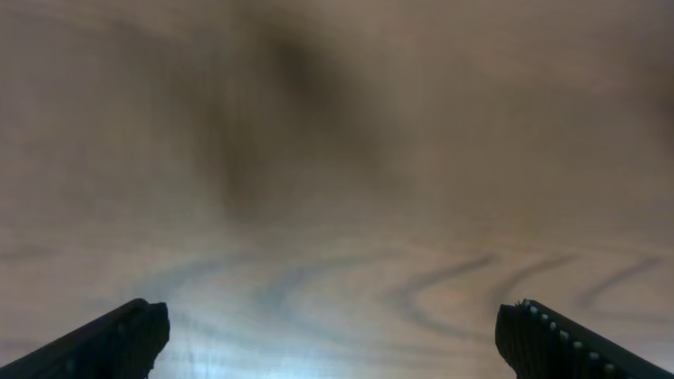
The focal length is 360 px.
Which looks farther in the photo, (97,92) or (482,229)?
(482,229)

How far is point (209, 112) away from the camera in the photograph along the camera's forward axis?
0.292 metres

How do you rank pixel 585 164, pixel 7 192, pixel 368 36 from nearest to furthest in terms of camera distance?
pixel 7 192
pixel 368 36
pixel 585 164

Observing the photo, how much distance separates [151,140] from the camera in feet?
0.923

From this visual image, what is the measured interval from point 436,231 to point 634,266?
21.8 cm

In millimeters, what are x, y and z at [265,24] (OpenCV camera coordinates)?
(-61, -141, 309)

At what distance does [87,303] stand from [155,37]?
21.1cm

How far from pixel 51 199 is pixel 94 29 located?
0.135 metres

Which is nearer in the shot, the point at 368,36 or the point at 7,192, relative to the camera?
the point at 7,192

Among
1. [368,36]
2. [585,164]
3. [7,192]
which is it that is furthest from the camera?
[585,164]

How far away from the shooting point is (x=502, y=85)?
35.2cm

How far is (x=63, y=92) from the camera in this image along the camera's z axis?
0.272 m

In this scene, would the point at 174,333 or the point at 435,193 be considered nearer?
the point at 174,333

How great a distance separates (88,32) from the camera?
280 mm

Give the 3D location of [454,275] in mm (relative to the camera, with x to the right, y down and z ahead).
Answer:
(104, 76, 321)

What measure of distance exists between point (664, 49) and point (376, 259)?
40.2cm

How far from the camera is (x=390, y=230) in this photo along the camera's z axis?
313mm

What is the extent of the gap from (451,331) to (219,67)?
0.978 feet

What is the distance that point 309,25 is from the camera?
31.7cm

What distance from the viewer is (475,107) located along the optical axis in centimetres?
34.3

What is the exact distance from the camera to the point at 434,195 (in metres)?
0.325

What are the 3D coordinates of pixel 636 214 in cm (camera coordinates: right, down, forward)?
(30.7, 2.5, 36.9)

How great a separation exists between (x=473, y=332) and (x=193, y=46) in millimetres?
341
